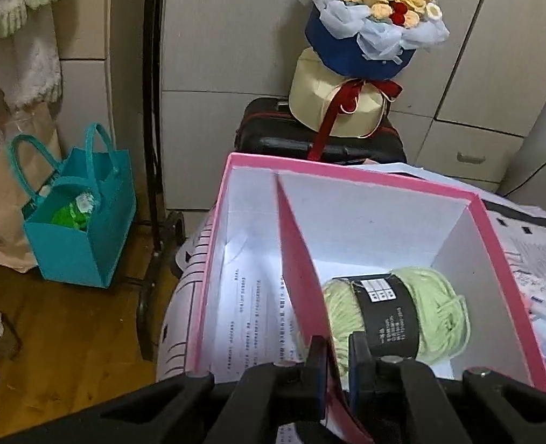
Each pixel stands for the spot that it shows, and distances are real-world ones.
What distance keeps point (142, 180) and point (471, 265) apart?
105.8 cm

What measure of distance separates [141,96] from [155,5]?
62.2cm

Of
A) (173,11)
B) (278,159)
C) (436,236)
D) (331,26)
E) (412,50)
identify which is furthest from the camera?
(173,11)

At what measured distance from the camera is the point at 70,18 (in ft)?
2.753

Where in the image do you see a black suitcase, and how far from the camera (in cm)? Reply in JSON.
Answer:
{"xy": [275, 132], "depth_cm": 79.4}

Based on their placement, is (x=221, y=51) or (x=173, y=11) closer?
(x=173, y=11)

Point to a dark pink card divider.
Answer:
(300, 273)

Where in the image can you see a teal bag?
(83, 224)

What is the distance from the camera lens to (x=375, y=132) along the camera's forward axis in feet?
2.726

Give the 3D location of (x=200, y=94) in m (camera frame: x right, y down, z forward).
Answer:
(-0.179, -0.305, 0.921)

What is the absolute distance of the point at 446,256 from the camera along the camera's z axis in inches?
13.35

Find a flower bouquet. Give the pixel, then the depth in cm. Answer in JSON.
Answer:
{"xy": [373, 14], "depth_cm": 55.4}

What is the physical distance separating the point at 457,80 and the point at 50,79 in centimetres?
106.1

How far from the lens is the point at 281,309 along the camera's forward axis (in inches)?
12.96

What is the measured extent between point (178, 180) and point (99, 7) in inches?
20.71

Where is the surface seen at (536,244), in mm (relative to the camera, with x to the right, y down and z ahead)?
(359, 27, 467)

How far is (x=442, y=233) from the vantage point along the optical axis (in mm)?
335

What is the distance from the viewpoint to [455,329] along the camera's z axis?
0.266 meters

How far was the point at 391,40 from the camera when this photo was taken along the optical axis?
568 millimetres

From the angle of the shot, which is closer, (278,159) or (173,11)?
(278,159)

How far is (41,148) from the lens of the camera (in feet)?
2.803

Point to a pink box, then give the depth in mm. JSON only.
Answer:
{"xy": [502, 267], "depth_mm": 257}

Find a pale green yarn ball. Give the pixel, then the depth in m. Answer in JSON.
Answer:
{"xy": [384, 317], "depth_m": 0.253}
